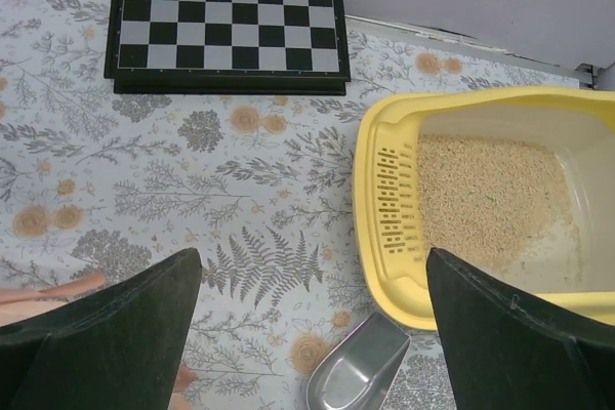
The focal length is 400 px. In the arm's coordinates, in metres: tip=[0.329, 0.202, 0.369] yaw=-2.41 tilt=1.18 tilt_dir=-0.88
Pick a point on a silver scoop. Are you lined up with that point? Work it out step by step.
Silver scoop: pixel (350, 384)
Where the gripper would land if it went straight down: (285, 312)
Offset right in the picture ≈ 0.078 m
Offset up in the picture ≈ -0.082 m
Picture right, in the arm's axes = (cos(yaw), sin(yaw)) = (cos(-2.41), sin(-2.41)) = (-0.744, -0.668)
Picture up, in the arm's axes = (-sin(yaw), cos(yaw)) = (0.668, -0.744)
Move = offset right · picture right + offset up · picture up = 0.078 · (-0.744, -0.668) + (-0.082) · (0.668, -0.744) = (-0.113, 0.009) m
Target = tip + move = (0.329, 0.202) + (-0.113, 0.009) = (0.216, 0.211) m
Distance to move = √((-0.113)² + 0.009²) = 0.113 m
Lined up (within 0.02 m)? 0.113 ≥ 0.02, so no
